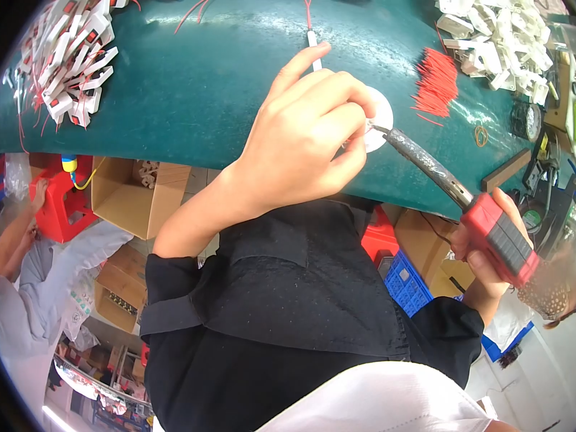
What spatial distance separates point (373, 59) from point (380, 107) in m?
0.095

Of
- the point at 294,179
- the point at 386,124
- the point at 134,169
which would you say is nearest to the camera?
the point at 294,179

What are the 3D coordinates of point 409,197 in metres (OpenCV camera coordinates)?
(0.184, -0.029, 0.299)

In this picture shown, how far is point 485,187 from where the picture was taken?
0.283 m

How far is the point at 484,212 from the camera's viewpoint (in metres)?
0.107

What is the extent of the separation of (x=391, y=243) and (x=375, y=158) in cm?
62.0

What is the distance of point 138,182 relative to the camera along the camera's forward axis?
942 millimetres

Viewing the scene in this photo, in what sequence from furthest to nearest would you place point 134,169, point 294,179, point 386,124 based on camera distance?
1. point 134,169
2. point 386,124
3. point 294,179

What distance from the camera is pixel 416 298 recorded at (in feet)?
2.772

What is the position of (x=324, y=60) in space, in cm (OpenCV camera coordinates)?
(3.7, -17.8, 20.5)

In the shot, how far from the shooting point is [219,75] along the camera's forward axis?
0.209m

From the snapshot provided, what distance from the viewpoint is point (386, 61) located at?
205 mm

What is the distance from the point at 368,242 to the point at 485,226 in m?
0.748

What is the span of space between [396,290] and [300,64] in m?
1.135

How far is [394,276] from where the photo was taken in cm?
104.1

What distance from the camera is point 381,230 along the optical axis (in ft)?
2.772

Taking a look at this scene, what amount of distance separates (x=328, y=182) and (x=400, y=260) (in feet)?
3.438

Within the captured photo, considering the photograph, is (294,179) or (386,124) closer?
(294,179)

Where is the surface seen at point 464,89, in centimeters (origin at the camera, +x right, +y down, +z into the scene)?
(26.2, -19.6, 21.2)

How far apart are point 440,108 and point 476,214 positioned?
8.32 inches

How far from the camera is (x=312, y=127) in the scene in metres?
0.121
